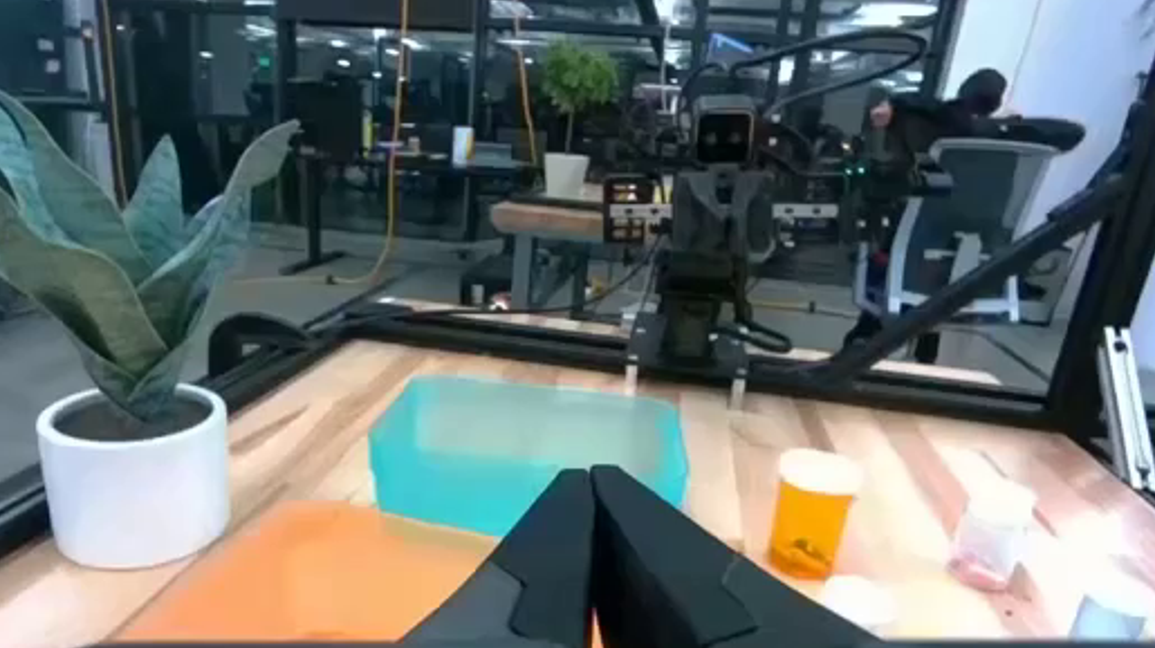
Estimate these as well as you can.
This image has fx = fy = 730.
Input: From the image, estimate how long the small bottle seen at (992, 532) really is. I need it in centimeters.
Output: 6.5
